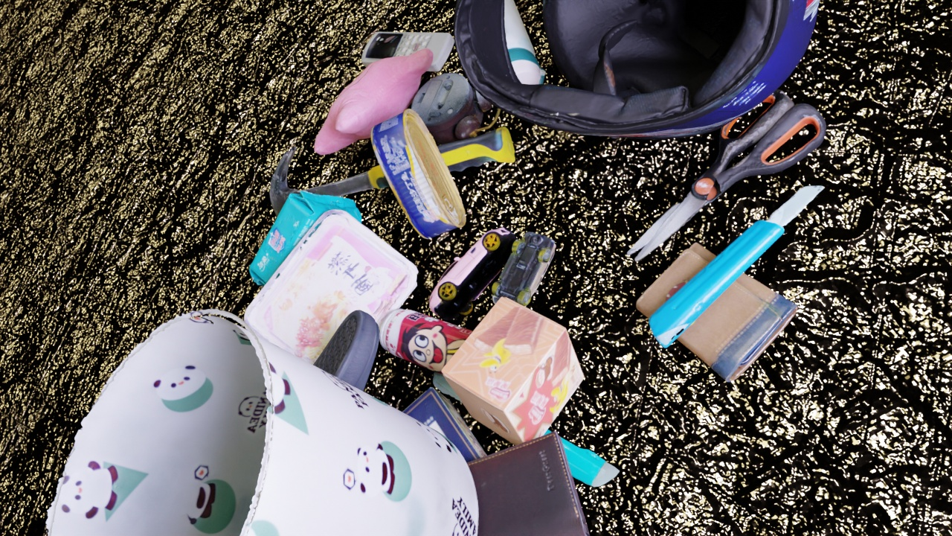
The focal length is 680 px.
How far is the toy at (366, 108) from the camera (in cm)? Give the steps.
Edges: (318, 153), (427, 49)
Physical span parallel to the image plane ≈ 20.1 cm
Apparent span = √((427 - 318)² + (153 - 49)²) = 151 px
Depth = focal length · physical span / apparent span = 680 · 20.1 / 151 = 90.5 cm
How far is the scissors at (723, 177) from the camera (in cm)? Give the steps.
Edges: (627, 253), (826, 125)
Physical span parallel to the image plane ≈ 23.3 cm
Apparent span = √((826 - 627)² + (253 - 125)²) = 237 px
Depth = focal length · physical span / apparent span = 680 · 23.3 / 237 = 66.9 cm
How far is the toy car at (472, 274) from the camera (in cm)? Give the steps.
Edges: (506, 228), (439, 318)
Physical span parallel to the image plane ≈ 12.2 cm
Apparent span = √((506 - 439)² + (318 - 228)²) = 112 px
Depth = focal length · physical span / apparent span = 680 · 12.2 / 112 = 74.1 cm
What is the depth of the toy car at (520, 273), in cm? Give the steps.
Edges: (529, 231), (496, 303)
Physical span parallel to the image plane ≈ 8.4 cm
Apparent span = √((529 - 496)² + (303 - 231)²) = 79 px
Depth = focal length · physical span / apparent span = 680 · 8.4 / 79 = 72.3 cm
